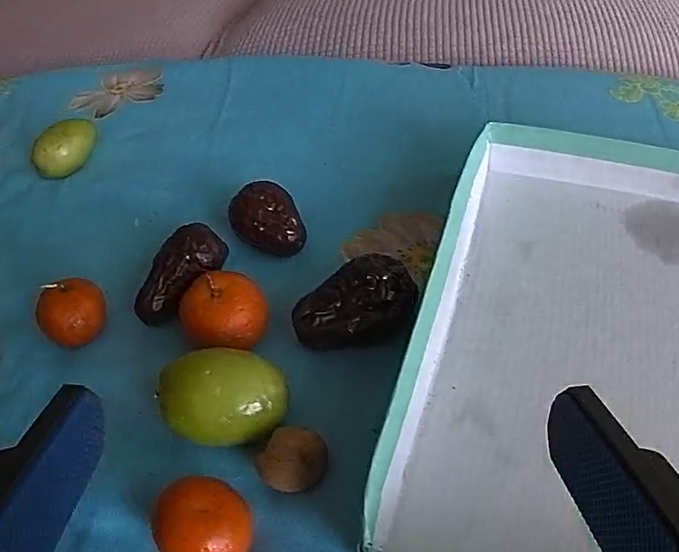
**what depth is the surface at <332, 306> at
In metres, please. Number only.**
0.236

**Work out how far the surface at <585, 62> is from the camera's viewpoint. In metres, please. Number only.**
0.417

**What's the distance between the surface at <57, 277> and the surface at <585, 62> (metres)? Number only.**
0.432

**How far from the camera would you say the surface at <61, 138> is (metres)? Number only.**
0.347

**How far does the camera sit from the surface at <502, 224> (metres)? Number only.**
0.280

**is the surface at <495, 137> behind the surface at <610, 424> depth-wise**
Yes

